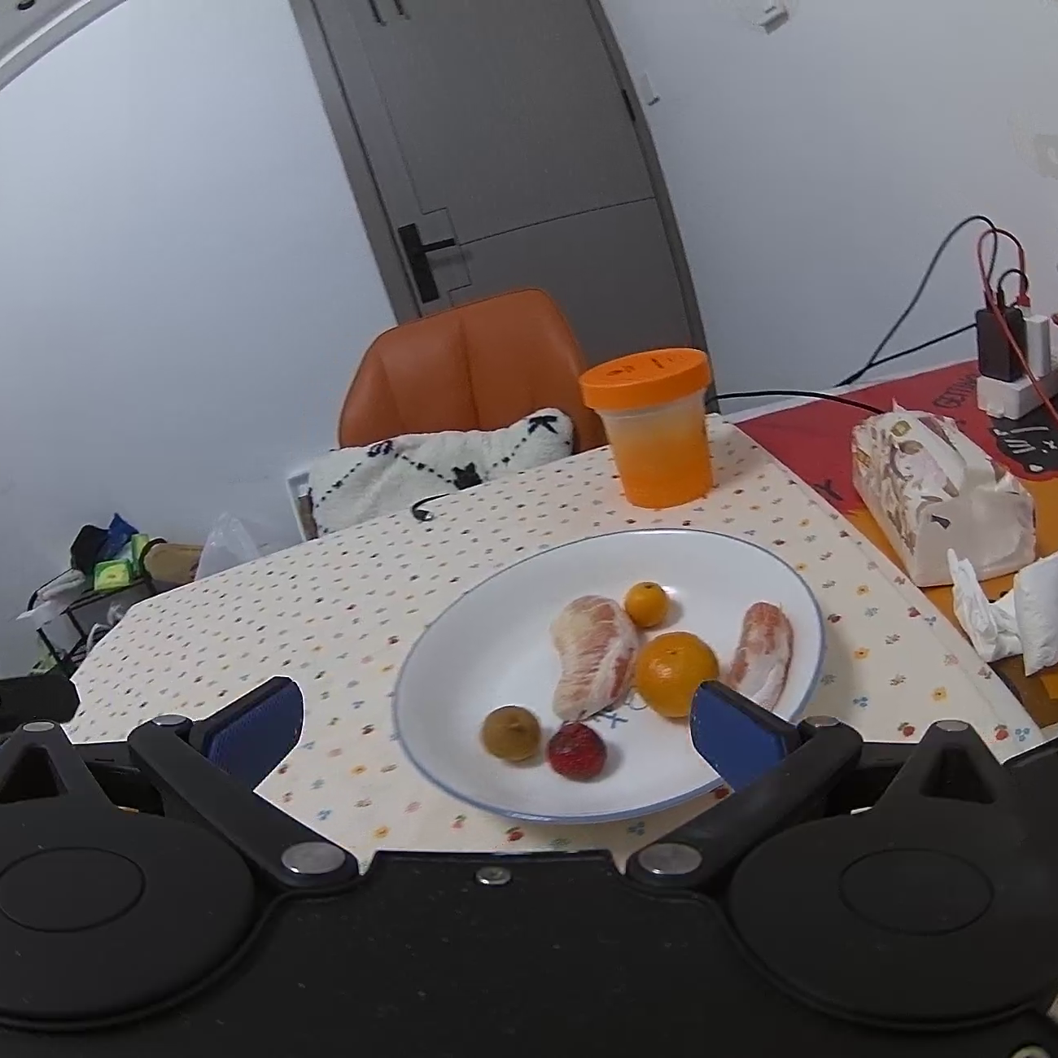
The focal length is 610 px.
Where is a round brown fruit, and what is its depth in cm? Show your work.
Pixel: (509, 732)
Edges: (506, 760), (515, 706)
Size in the image = √((515 − 506)² + (760 − 706)²) = 55 px
Real size ≈ 2.5 cm
Distance from the camera = focal length × real size ÷ size in the image = 610 × 2.5 ÷ 55 = 27.7 cm
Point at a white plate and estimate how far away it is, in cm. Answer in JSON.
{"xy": [487, 652], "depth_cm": 33.6}
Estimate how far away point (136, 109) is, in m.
1.286
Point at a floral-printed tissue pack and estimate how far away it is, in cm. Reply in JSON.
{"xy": [925, 483], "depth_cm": 26.9}
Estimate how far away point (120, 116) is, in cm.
128.5
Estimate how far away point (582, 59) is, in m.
1.363
